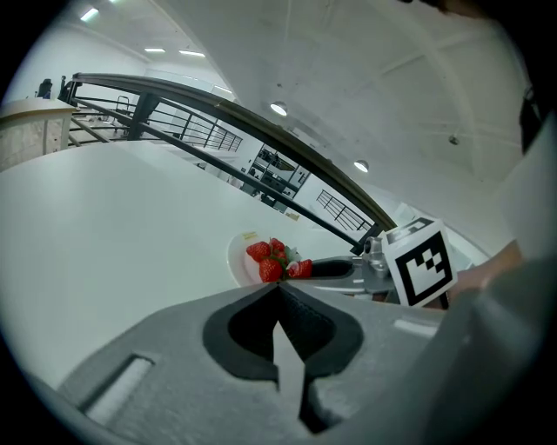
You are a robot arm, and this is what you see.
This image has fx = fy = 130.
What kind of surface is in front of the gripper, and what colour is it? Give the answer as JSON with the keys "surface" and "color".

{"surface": "table", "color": "white"}

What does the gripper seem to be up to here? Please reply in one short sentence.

It seems to be handling strawberries at a plate.

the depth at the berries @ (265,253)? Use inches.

~7.6 inches

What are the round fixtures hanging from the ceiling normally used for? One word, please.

Lighting

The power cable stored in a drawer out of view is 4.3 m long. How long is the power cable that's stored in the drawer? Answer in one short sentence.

The power cable is 4.3 m long.

